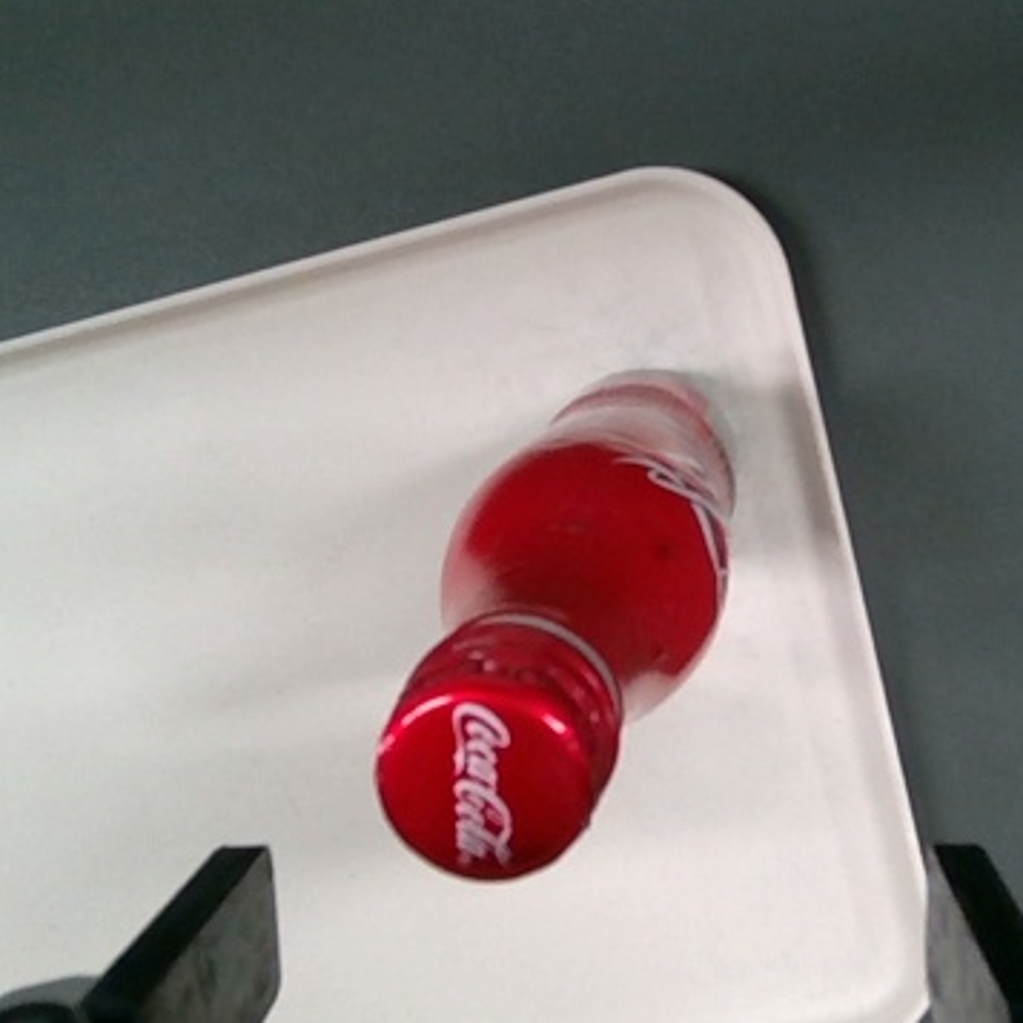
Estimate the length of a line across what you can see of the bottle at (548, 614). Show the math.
True size ≈ 4.4 cm
Edge pixels: (449, 548), (666, 693)
Apparent size = √((666 − 449)² + (693 − 548)²) = 261 px
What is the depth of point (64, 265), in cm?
30.5
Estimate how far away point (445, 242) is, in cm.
29.6
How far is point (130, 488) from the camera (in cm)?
31.7
